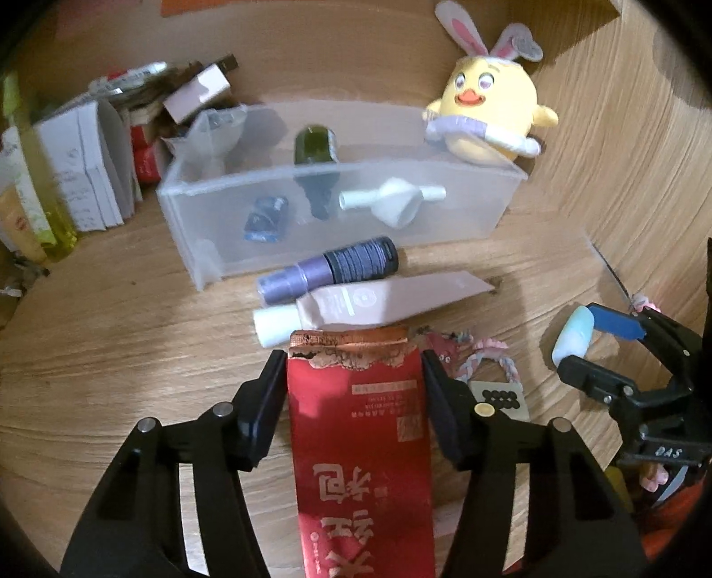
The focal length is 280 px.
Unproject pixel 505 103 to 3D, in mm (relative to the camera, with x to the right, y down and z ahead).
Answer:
(192, -236, 255)

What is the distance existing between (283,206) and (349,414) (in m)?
0.111

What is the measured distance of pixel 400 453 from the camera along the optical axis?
9.2cm

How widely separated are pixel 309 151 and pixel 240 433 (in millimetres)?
213

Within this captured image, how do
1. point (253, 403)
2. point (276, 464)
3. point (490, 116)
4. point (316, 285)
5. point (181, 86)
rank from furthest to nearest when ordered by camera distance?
point (490, 116) → point (181, 86) → point (316, 285) → point (276, 464) → point (253, 403)

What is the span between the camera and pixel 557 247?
254 millimetres

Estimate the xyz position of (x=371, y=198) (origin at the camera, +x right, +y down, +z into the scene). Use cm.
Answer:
(0.9, -5.5, 16.0)

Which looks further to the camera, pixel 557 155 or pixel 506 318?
pixel 557 155

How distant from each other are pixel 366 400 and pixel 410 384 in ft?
0.063

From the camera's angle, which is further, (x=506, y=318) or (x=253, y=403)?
(x=506, y=318)

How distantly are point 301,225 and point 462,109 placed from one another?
0.977 ft

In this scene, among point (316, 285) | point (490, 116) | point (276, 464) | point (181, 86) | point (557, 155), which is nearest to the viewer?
point (276, 464)

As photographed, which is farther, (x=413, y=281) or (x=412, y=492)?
(x=413, y=281)

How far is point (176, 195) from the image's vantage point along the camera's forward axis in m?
0.108

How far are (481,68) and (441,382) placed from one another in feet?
1.282

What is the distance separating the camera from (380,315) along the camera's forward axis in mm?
150

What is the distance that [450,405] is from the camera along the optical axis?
7.9cm

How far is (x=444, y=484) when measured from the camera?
10.7cm

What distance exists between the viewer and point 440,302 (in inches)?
6.18

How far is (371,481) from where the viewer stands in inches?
3.39

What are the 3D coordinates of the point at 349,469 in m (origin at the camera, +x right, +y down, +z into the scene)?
(-0.002, 0.068, 0.087)

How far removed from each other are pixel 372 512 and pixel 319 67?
1.445ft

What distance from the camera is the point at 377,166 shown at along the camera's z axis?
0.464 feet
